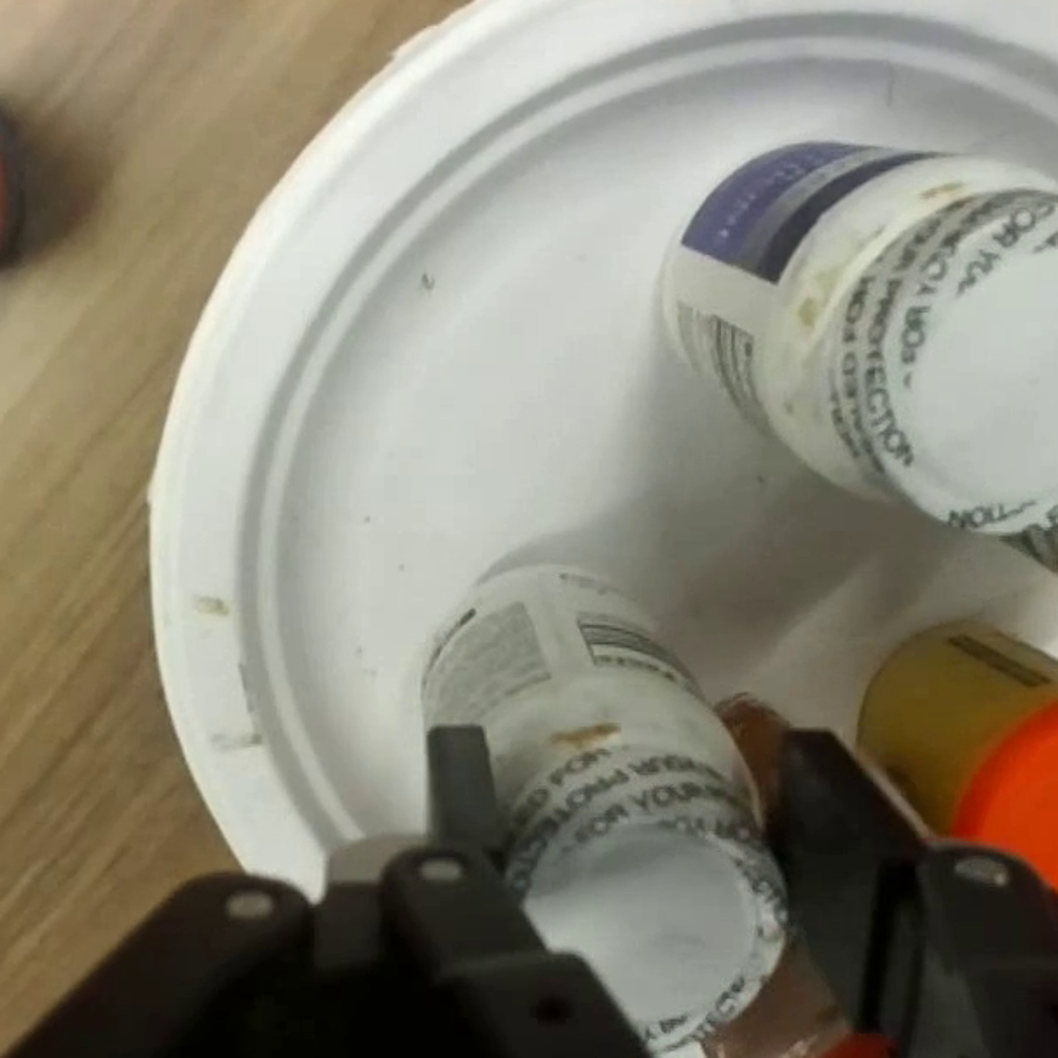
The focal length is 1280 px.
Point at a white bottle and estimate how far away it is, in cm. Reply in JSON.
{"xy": [936, 316], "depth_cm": 14.6}
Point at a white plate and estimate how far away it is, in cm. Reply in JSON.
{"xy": [440, 416], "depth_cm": 23.0}
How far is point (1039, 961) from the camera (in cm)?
10.4
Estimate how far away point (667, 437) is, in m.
0.235
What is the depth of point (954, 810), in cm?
21.1
